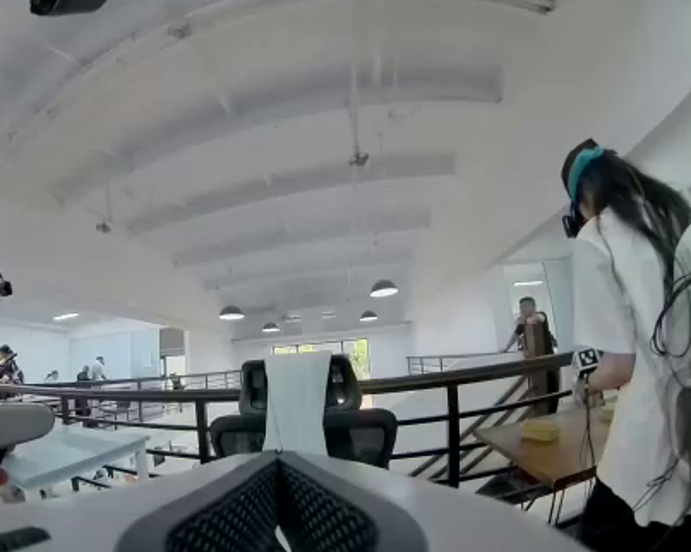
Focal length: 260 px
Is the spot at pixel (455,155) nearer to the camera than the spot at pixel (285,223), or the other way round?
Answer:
spot at pixel (455,155)
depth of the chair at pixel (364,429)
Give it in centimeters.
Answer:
61
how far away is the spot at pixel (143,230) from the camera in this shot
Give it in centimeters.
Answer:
375
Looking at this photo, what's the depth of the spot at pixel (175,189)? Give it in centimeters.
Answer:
335
